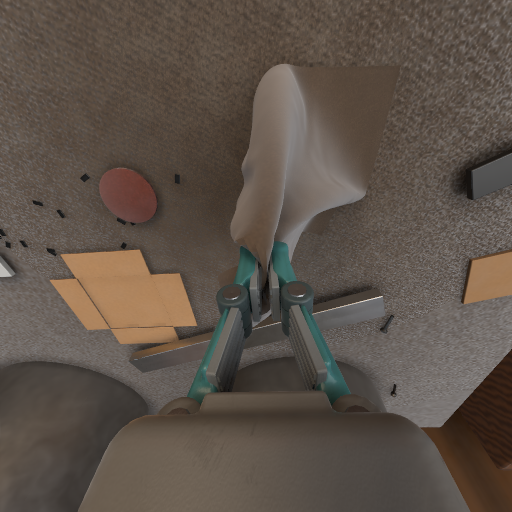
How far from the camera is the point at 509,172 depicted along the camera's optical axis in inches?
12.17

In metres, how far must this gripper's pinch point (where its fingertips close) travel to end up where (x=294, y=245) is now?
0.186

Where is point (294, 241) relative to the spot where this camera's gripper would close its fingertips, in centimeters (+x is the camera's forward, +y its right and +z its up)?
(16.4, 4.7, 2.9)

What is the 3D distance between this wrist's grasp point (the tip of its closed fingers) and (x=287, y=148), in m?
0.094

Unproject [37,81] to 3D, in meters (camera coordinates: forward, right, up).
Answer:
(0.286, -0.282, 0.225)

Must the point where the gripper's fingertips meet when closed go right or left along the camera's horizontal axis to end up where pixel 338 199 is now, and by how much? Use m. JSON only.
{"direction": "right", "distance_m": 0.084}

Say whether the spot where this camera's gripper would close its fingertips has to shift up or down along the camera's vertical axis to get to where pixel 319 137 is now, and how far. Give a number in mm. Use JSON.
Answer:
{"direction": "up", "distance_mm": 161}

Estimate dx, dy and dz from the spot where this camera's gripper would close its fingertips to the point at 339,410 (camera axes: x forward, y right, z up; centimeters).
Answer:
(-7.7, 1.7, -3.2)

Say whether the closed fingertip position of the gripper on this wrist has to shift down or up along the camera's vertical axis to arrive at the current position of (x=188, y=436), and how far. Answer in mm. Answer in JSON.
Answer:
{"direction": "down", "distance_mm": 29}

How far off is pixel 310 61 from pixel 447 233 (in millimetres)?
357

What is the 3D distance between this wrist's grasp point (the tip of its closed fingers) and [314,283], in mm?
348

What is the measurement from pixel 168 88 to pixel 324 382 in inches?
14.24

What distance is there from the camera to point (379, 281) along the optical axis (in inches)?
17.88

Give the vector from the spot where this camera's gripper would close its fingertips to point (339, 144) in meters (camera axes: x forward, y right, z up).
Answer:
(0.172, 0.111, 0.164)

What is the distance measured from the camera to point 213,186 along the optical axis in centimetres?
35.5

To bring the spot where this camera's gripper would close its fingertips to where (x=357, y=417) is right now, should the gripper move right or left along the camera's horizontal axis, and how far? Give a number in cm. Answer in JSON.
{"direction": "right", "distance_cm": 1.7}

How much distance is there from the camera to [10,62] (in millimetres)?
276

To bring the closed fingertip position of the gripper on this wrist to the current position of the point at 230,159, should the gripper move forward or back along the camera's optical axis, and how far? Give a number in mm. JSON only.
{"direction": "forward", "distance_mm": 196}

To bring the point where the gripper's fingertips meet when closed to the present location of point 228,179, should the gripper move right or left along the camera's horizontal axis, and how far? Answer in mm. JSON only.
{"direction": "left", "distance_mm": 49}

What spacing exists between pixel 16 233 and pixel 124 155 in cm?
28.1
